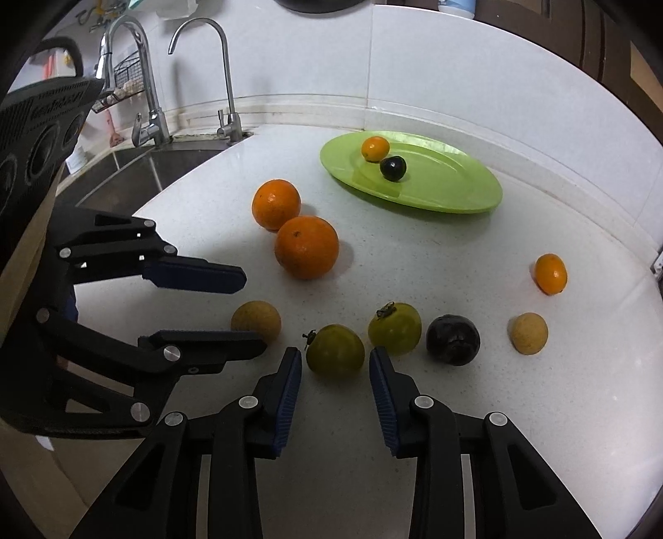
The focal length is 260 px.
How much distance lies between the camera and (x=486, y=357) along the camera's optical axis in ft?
0.434

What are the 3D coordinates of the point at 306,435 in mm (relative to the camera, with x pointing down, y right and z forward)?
(72, -14, 107)

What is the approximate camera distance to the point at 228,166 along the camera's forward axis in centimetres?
29.0

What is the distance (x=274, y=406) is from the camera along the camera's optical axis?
0.074m

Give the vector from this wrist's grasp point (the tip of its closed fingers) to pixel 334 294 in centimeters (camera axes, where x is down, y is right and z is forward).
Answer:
(-3.1, -0.2, 3.2)

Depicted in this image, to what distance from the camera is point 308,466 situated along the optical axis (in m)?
0.097

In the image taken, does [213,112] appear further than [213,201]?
Yes

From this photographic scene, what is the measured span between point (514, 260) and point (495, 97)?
28.0 centimetres

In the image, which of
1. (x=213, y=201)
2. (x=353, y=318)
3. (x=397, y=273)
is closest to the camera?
(x=353, y=318)

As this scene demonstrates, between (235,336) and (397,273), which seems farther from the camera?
(397,273)

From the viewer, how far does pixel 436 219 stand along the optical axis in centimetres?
21.7

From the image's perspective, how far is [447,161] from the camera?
294 mm

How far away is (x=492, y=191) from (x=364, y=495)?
0.297 meters

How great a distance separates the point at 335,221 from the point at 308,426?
0.515 ft

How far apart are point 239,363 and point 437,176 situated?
0.281 m

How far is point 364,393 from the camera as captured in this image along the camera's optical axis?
0.122m

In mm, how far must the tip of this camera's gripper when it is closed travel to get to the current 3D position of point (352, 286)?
52

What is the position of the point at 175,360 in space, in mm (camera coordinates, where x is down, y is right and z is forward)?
(28, -59, 79)

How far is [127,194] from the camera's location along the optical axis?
296 mm

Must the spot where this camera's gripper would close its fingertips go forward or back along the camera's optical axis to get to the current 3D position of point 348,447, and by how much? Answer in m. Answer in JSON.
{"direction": "back", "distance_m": 0.026}

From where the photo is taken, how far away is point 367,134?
1.043 ft

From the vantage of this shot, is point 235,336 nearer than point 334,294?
Yes

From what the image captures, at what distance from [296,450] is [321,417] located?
0.021 metres

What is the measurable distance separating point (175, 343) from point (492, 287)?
0.658 ft

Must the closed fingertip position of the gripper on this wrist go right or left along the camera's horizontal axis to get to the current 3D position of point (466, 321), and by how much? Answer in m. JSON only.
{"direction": "right", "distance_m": 0.068}

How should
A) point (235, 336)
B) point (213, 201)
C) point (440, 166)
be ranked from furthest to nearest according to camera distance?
point (440, 166) → point (213, 201) → point (235, 336)

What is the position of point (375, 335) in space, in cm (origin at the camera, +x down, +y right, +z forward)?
(2.5, 2.0, 12.4)
